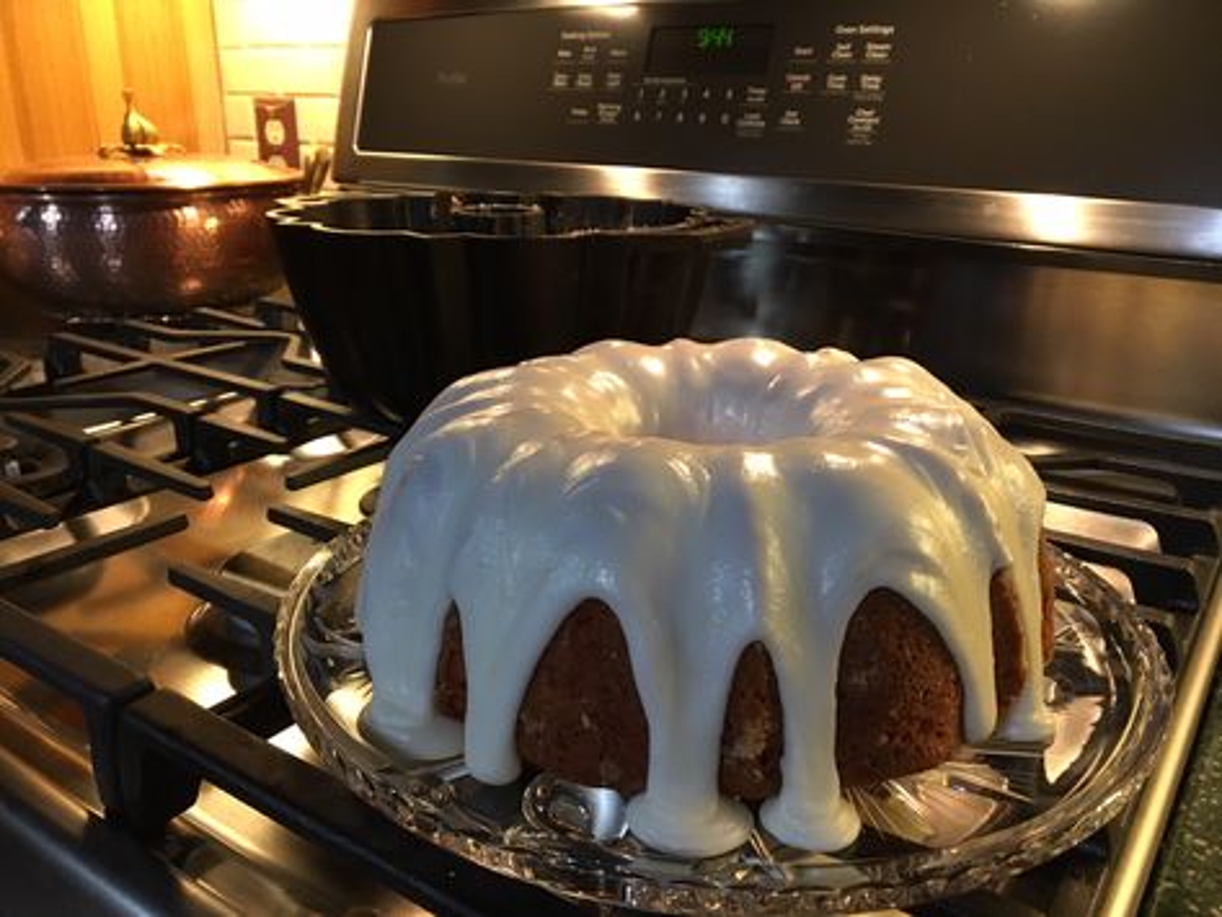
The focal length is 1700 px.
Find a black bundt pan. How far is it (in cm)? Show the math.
Pixel: (481, 280)
Opposite edges: (295, 295), (745, 238)
Apparent span = √((745 - 295)² + (295 - 238)²) = 454 px
Real span ≈ 24.5 cm
Depth = focal length · real span / apparent span = 1700 · 24.5 / 454 = 91.7 cm
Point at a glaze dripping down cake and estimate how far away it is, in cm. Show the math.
Pixel: (704, 582)
Opposite edges: (362, 577), (1045, 587)
Apparent span = √((1045 - 362)² + (587 - 577)²) = 683 px
Real span ≈ 27.1 cm
Depth = focal length · real span / apparent span = 1700 · 27.1 / 683 = 67.5 cm
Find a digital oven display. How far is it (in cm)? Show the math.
Pixel: (709, 50)
Opposite edges: (647, 55), (771, 47)
Apparent span = √((771 - 647)² + (55 - 47)²) = 124 px
Real span ≈ 8.4 cm
Depth = focal length · real span / apparent span = 1700 · 8.4 / 124 = 115.2 cm
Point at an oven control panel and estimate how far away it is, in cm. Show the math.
Pixel: (724, 78)
Opposite edges: (546, 81), (890, 76)
Apparent span = √((890 - 546)² + (81 - 76)²) = 344 px
Real span ≈ 22.9 cm
Depth = focal length · real span / apparent span = 1700 · 22.9 / 344 = 113.2 cm
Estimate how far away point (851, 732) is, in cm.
67.5
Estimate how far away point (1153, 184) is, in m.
0.973
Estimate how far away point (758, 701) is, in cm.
66.3
